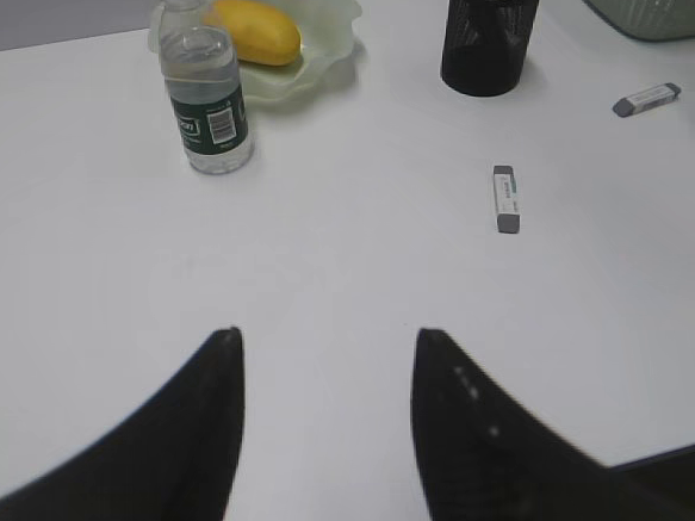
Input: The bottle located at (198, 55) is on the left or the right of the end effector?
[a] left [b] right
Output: a
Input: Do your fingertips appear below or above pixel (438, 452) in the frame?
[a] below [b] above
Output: b
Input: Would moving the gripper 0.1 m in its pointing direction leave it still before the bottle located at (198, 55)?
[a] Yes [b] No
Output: a
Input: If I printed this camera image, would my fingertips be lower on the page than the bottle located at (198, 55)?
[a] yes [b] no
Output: a
